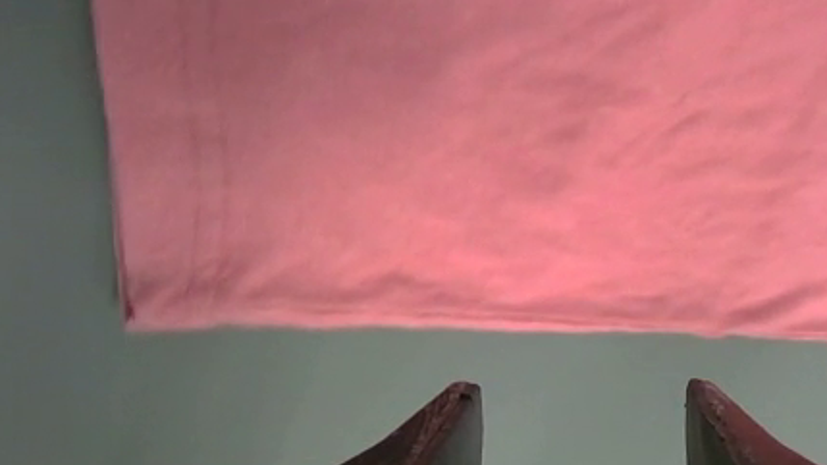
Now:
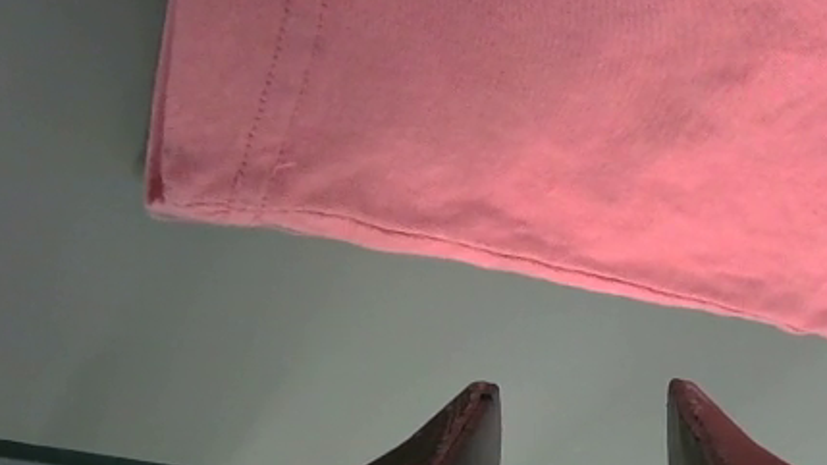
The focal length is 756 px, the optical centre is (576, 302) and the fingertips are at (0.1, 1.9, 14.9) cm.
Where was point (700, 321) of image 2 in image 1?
[620, 341]
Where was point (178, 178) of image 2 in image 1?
[144, 298]
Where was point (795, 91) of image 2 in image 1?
[627, 135]
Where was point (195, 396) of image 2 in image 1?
out of view
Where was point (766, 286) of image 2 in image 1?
[669, 300]
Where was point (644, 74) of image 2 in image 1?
[494, 147]
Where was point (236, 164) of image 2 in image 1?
[186, 280]
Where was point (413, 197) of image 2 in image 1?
[335, 280]
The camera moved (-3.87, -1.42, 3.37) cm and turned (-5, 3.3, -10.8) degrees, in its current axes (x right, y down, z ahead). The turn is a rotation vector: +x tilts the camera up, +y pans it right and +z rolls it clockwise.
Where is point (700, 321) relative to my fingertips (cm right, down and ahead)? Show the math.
In image 1: (620, 341)
Lens distortion: small
Without the rotation = (620, 341) rotated by (5, -3.3, 10.8) degrees = (575, 279)
Disparity in x = 575 − 700 = -125 px
Pixels from centre = 575 − 576 = -1 px
Depth = (focal length × move right − pixels from centre × move ahead) ÷ disparity = (756 × (-3.87) − (-1) × 3.37) ÷ (-125) = (-2925.72 − (-3.37)) ÷ (-125) = -2922.35 ÷ (-125) = 23.4 cm
Right of the camera = (x − centre x) × depth ÷ focal length = (700 − 576) × 23.4 ÷ 756 = 3.8 cm
Down from the camera = (y − centre y) × depth ÷ focal length = (321 − 302) × 23.4 ÷ 756 = 0.6 cm
From the fingertips = (right, down, depth) − fingertips = (3.8, 0.6, 23.4) − (0.1, 1.9, 14.9) = (3.7, -1.3, 8.5) cm
Between the fingers? no
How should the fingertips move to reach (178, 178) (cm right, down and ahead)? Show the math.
In image 1: (144, 298)
Lens distortion: small
Without the rotation = (144, 298) rotated by (5, -3.3, 10.8) degrees = (95, 142)
Disparity in x = 95 − 178 = -83 px
Pixels from centre = 95 − 576 = -481 px
Depth = (focal length × move right − pixels from centre × move ahead) ÷ disparity = (756 × (-3.87) − (-481) × 3.37) ÷ (-83) = (-2925.72 − (-1620.97)) ÷ (-83) = -1304.75 ÷ (-83) = 15.7 cm
Right of the camera = (x − centre x) × depth ÷ focal length = (178 − 576) × 15.7 ÷ 756 = -8.3 cm
Down from the camera = (y − centre y) × depth ÷ focal length = (178 − 302) × 15.7 ÷ 756 = -2.6 cm
From the fingertips = (right, down, depth) − fingertips = (-8.3, -2.6, 15.7) − (0.1, 1.9, 14.9) = (-8.4, -4.5, 0.8) cm
Between the fingers? no
